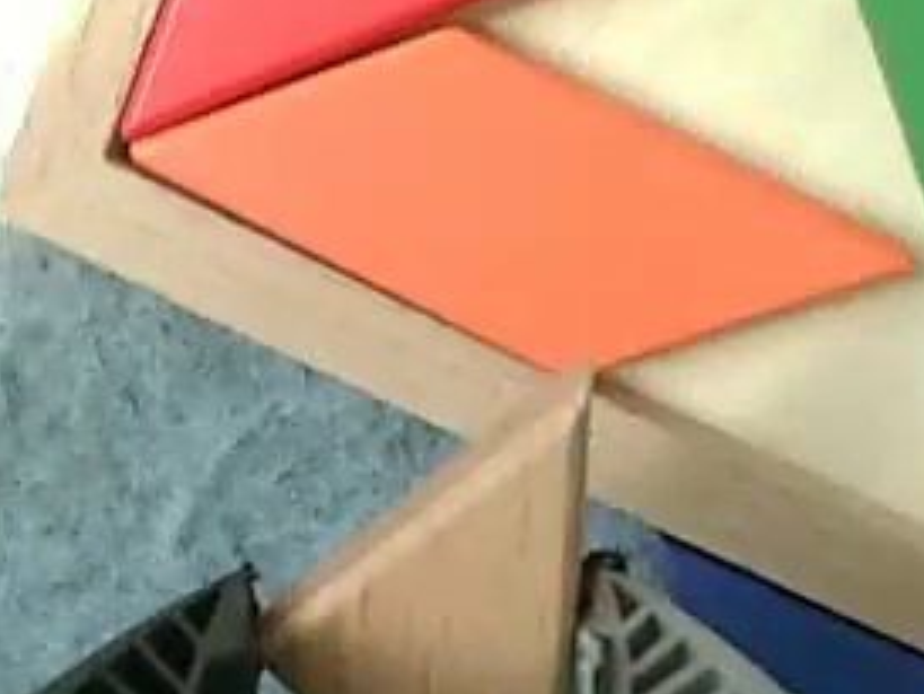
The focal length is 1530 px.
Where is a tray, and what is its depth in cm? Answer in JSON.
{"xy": [306, 279], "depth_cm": 15.2}
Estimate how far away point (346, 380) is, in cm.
15.4
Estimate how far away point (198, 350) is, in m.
0.165
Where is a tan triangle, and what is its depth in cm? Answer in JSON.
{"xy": [458, 668], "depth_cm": 11.6}
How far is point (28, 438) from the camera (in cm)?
17.2
